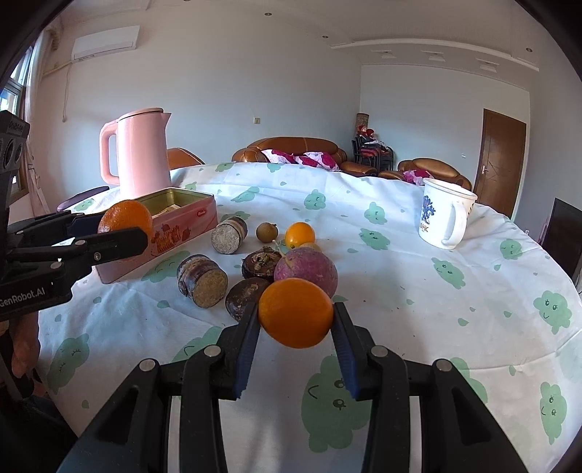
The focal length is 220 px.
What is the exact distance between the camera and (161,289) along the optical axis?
18.9 centimetres

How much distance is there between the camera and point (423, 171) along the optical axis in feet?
9.600

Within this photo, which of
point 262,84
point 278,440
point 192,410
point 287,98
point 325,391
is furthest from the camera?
point 287,98

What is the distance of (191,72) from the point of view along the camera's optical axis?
1787 mm

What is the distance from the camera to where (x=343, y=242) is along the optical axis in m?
0.290

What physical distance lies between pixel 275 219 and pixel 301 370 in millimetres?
254

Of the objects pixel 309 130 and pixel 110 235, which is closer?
pixel 110 235

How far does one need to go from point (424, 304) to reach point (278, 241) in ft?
0.629

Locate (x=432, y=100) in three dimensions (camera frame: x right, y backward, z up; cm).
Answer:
(252.1, -277.3, 272.2)

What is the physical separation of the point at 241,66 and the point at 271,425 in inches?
130.13

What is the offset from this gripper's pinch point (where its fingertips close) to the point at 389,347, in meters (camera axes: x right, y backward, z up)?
(0.071, -0.016, -0.036)

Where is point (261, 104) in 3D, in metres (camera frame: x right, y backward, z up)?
(-0.449, -2.594, 2.021)

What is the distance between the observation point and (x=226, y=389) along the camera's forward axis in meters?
0.063

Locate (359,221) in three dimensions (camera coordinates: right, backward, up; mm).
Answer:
(112, -369, 49)

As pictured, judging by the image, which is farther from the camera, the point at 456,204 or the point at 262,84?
the point at 262,84

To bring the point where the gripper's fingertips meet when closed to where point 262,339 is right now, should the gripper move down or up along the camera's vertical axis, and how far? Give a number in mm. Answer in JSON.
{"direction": "down", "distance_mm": 28}

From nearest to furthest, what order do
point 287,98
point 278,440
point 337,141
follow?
1. point 278,440
2. point 287,98
3. point 337,141

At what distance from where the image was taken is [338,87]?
10.855 ft

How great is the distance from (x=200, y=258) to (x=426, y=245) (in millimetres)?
314

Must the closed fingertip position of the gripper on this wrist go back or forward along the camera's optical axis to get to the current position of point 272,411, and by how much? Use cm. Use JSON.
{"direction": "back", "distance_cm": 2.5}

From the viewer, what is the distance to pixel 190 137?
86.26 inches

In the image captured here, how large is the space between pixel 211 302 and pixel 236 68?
3.158 m

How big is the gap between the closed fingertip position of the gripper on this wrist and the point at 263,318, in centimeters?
2.9

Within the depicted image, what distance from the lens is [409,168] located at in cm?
322.4

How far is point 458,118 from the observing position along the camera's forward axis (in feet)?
8.451

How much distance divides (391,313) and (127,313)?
23.7 centimetres

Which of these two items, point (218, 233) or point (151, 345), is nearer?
point (151, 345)
